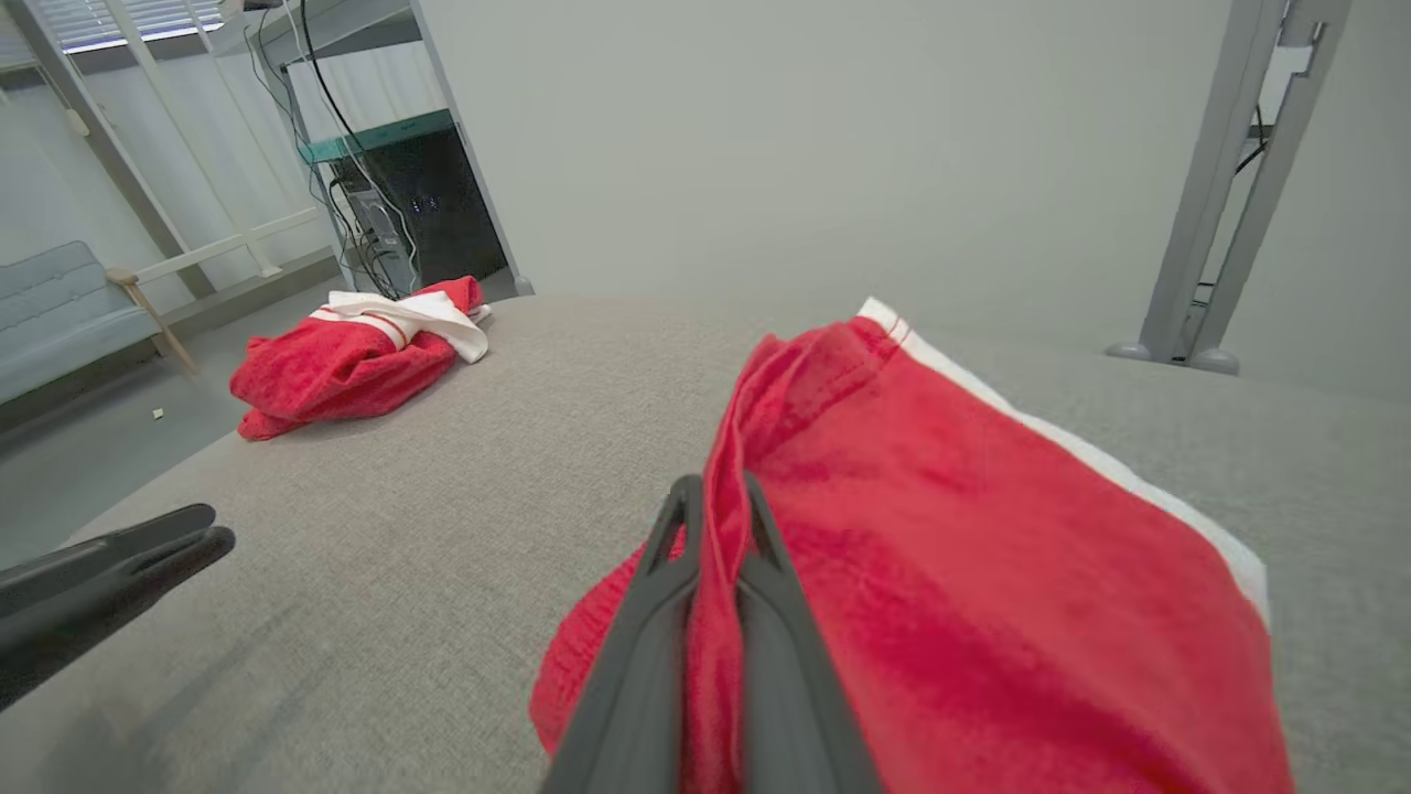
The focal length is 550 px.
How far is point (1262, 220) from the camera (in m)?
0.401
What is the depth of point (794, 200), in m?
0.619
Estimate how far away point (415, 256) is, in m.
1.593
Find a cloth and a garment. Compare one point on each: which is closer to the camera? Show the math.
Cloth: pixel (375, 345), depth ~ 36.1 cm
Garment: pixel (1041, 608), depth ~ 12.8 cm
Comparison: 12.8 < 36.1
Closer to the camera: garment
